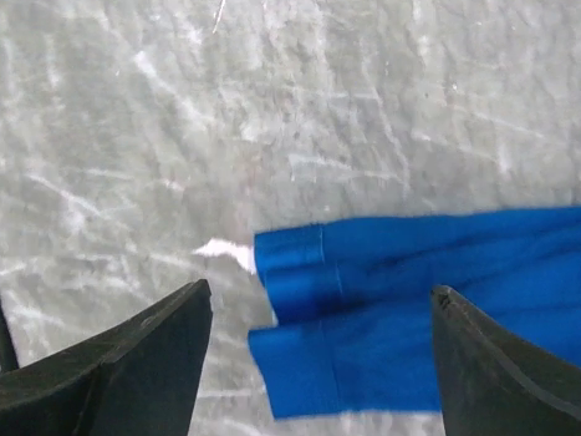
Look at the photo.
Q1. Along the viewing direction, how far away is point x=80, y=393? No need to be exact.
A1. around 8 cm

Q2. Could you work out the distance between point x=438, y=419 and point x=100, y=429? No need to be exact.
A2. around 22 cm

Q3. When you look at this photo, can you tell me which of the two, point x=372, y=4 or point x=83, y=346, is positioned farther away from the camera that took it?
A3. point x=372, y=4

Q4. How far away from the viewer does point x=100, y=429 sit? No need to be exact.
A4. around 8 cm

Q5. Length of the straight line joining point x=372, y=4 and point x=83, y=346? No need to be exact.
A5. around 17 cm

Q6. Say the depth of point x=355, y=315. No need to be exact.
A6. around 21 cm

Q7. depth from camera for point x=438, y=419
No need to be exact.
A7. around 27 cm

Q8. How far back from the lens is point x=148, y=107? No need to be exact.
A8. around 23 cm

